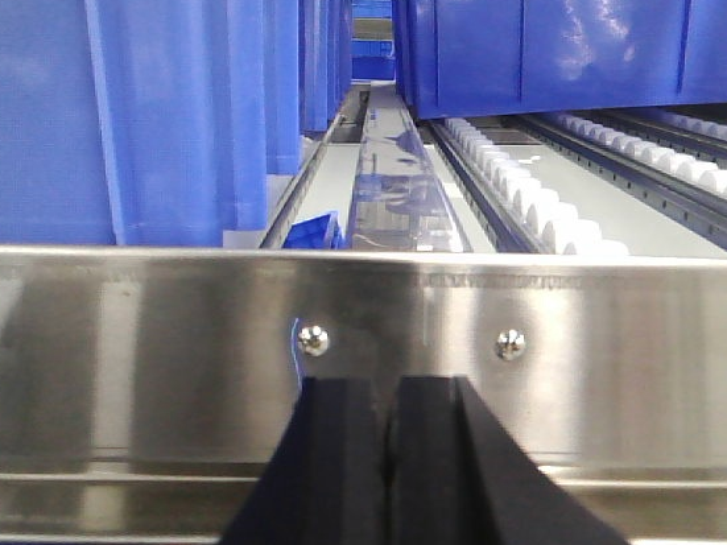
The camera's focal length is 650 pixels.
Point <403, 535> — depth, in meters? Roughly 0.076 meters
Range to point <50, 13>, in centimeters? Roughly 18.3 centimeters
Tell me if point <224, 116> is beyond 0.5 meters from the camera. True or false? False
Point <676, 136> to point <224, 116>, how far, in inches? Roughly 26.8 inches
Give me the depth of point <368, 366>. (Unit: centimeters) Roughly 20.3 centimeters
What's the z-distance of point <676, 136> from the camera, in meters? Roughly 0.744 meters
